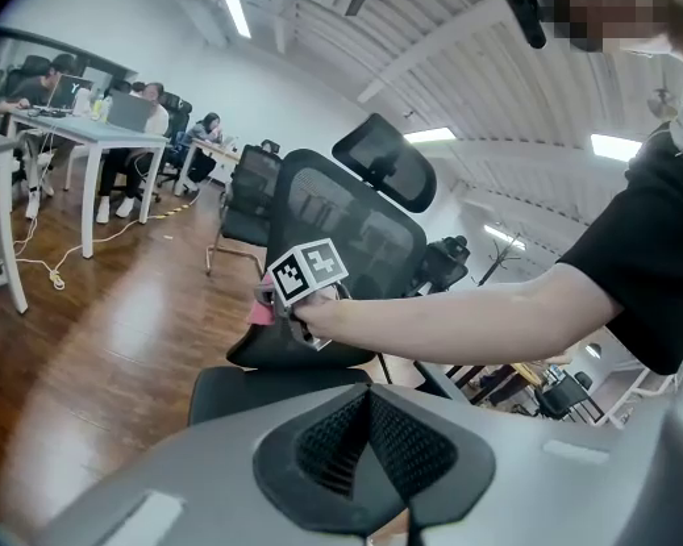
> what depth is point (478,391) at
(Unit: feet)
6.1 ft.
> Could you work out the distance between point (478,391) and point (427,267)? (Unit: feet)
5.7 ft.
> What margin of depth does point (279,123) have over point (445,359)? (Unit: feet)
9.2 ft.
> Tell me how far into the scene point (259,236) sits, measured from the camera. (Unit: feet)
4.5 ft.
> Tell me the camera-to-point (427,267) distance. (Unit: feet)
6.2 ft.
